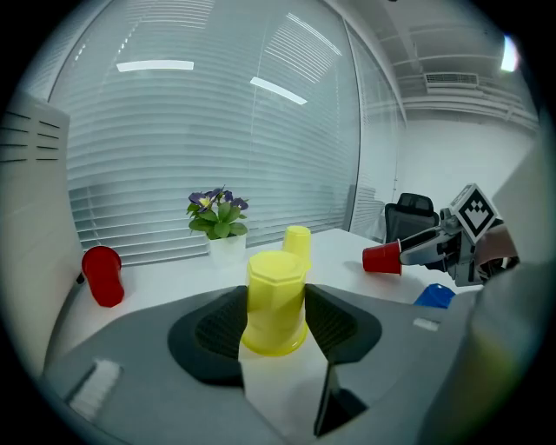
<question>Is the point at (242,182) further away from the camera than the point at (310,126)?
A. Yes
B. No</question>
<answer>B</answer>
<question>Is the point at (400,245) further away from the camera than the point at (236,155)?
A. No
B. Yes</question>
<answer>A</answer>
<question>Is the point at (307,131) further away from the camera than the point at (198,287)?
A. Yes
B. No</question>
<answer>A</answer>
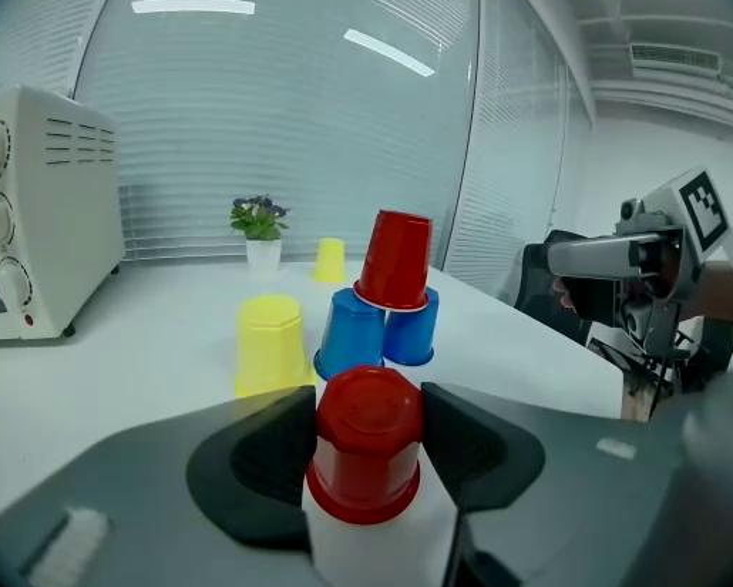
<question>Is the point at (422,165) further away from the camera than the point at (530,301)?
A. No
B. Yes</question>
<answer>A</answer>
<question>Is the point at (292,344) further away from the camera than the point at (343,127)?
A. Yes
B. No</question>
<answer>B</answer>
<question>Is the point at (523,184) further away from the camera than the point at (271,113)?
A. No
B. Yes</question>
<answer>B</answer>
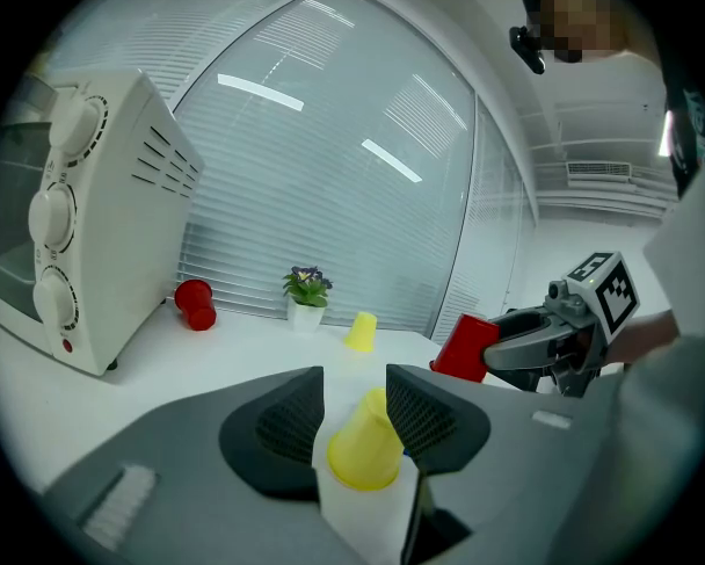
<question>Is the point at (358,418) further away from the camera than the point at (268,153)?
A. Yes
B. No</question>
<answer>B</answer>
<question>Is the point at (338,190) further away from the camera than the point at (408,327)?
A. No
B. Yes</question>
<answer>A</answer>
<question>Is the point at (392,188) further away from the camera than the point at (356,403)?
A. Yes
B. No</question>
<answer>A</answer>
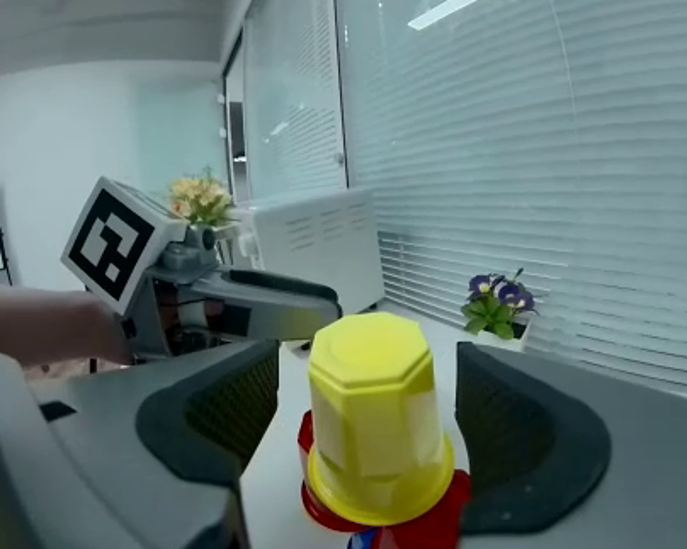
<question>Is the point at (534,85) further away from the camera than the point at (264,106)?
A. No
B. Yes</question>
<answer>A</answer>
<question>Is the point at (568,63) further away from the camera than the point at (487,55)?
A. No
B. Yes</question>
<answer>A</answer>
<question>Is the point at (555,150) further away from the camera than the point at (252,7)?
A. No
B. Yes</question>
<answer>A</answer>
